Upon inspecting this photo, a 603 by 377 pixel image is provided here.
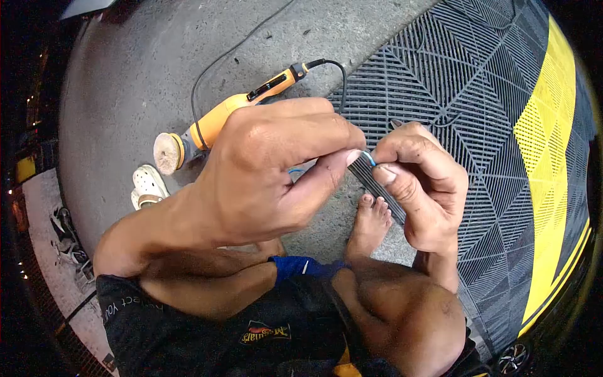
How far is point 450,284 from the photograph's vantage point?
0.618ft

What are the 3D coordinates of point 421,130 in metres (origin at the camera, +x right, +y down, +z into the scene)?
(0.079, -0.036, 0.111)

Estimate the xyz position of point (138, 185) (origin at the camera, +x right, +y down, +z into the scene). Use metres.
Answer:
(-0.601, 0.005, 0.499)

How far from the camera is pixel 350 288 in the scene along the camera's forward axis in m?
0.278

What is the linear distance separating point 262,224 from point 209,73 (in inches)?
20.39

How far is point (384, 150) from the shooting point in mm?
112

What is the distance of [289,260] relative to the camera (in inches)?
16.43

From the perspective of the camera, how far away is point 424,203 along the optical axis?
4.46 inches

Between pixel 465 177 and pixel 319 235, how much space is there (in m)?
0.423

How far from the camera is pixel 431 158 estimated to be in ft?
0.329

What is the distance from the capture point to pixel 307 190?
0.343 feet

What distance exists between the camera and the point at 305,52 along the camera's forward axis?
37.2cm

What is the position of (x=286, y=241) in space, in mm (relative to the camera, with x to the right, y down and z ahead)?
(-55, 161, 523)

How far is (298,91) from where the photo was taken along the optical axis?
402 millimetres
